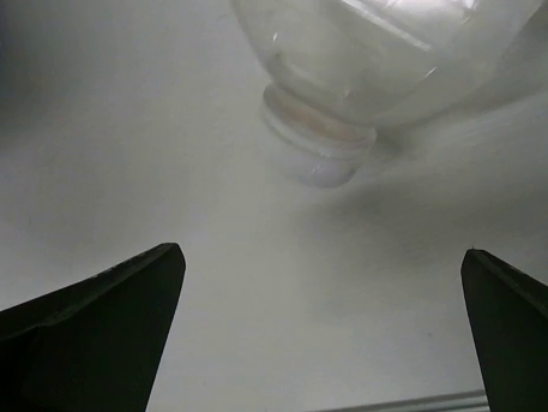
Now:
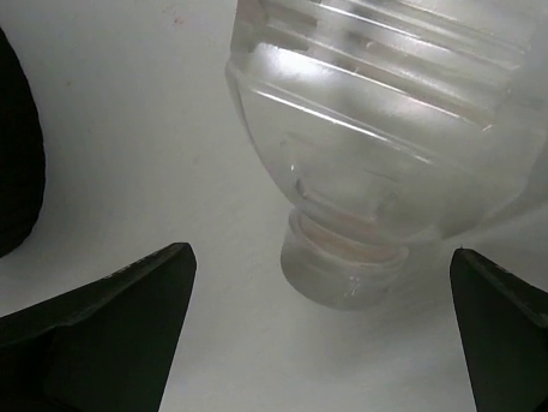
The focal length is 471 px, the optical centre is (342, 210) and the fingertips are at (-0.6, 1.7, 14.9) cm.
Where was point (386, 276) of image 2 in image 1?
[355, 156]
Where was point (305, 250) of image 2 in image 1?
[279, 125]
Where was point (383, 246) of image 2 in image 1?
[353, 125]
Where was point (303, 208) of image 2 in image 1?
[280, 80]
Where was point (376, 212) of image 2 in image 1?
[350, 89]
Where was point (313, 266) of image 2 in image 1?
[286, 141]
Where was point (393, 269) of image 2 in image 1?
[363, 150]
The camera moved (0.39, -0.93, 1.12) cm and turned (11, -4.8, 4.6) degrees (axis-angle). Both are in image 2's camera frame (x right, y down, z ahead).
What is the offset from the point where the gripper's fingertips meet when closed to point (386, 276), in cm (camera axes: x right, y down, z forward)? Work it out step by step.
Match in image 1: (355, 156)
Lens distortion: small
Without the rotation = (355, 156) rotated by (-11, 4.8, -4.6) degrees = (394, 244)
Parallax in y = 244 - 276 = -32 px
Pixels from centre = 244 - 210 = 34 px
Depth = (focal length * move down - pixels from centre * move ahead) / parallax = (471 * (-0.93) - 34 * 1.12) / (-32) = (-438.03 - 38.08) / (-32) = -476.11 / (-32) = 14.9 cm
Right of the camera = (x - centre x) * depth / focal length = (386 - 342) * 14.9 / 471 = 1.4 cm
Down from the camera = (y - centre y) * depth / focal length = (276 - 210) * 14.9 / 471 = 2.1 cm
Offset = (right, down, depth) - fingertips = (1.4, 2.1, 14.9) - (-0.6, 1.7, 14.9) = (2.0, 0.4, 0.0) cm
Between the fingers? maybe
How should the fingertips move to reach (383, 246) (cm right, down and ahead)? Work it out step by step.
Match in image 1: (353, 125)
Lens distortion: small
Without the rotation = (353, 125) rotated by (-11, 4.8, -4.6) degrees = (389, 214)
Parallax in y = 214 - 246 = -32 px
Pixels from centre = 214 - 210 = 4 px
Depth = (focal length * move down - pixels from centre * move ahead) / parallax = (471 * (-0.93) - 4 * 1.12) / (-32) = (-438.03 - 4.48) / (-32) = -442.51 / (-32) = 13.8 cm
Right of the camera = (x - centre x) * depth / focal length = (383 - 342) * 13.8 / 471 = 1.2 cm
Down from the camera = (y - centre y) * depth / focal length = (246 - 210) * 13.8 / 471 = 1.1 cm
Offset = (right, down, depth) - fingertips = (1.2, 1.1, 13.8) - (-0.6, 1.7, 14.9) = (1.8, -0.6, -1.1) cm
Between the fingers? maybe
